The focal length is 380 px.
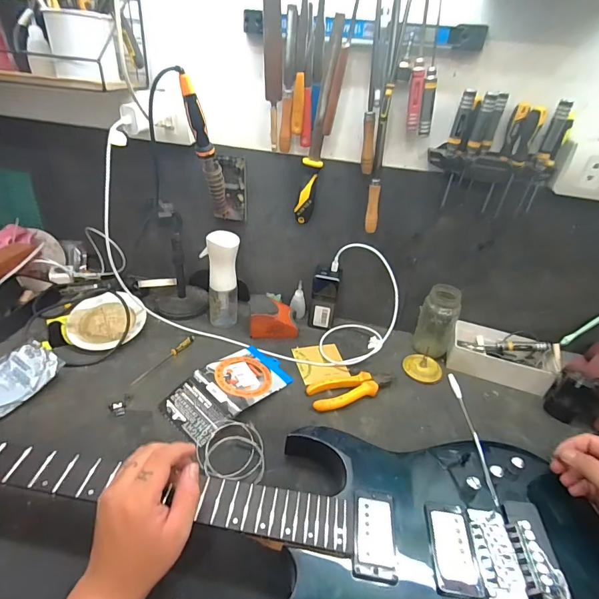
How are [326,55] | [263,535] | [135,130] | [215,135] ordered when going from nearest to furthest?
[263,535]
[326,55]
[135,130]
[215,135]

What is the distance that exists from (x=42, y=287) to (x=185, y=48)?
0.556 meters

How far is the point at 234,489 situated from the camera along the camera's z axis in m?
0.439

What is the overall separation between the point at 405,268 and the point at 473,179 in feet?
0.653

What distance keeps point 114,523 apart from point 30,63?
66.6 cm

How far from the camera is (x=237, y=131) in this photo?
68.0cm

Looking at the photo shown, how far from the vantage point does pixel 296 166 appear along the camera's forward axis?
66.1 centimetres

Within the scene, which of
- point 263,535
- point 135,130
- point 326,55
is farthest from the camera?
point 135,130

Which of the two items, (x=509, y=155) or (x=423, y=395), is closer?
(x=509, y=155)

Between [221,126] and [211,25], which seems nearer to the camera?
[211,25]

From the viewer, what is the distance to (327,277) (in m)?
0.723

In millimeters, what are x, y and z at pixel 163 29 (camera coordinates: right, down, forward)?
(-224, -445, 621)

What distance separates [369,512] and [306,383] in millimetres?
264

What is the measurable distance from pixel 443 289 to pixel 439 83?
1.110 feet

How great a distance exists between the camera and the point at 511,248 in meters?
0.671

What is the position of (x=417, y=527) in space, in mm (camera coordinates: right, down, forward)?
(135, 260, 428)

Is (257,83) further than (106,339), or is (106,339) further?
(106,339)

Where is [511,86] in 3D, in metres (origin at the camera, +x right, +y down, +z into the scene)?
(0.315, -0.317, 0.561)

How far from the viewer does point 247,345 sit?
72.2 centimetres

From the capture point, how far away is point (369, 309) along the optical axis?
0.777 metres

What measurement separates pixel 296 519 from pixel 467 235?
532 millimetres

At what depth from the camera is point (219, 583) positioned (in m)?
0.407

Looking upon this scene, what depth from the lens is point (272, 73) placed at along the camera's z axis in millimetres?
591
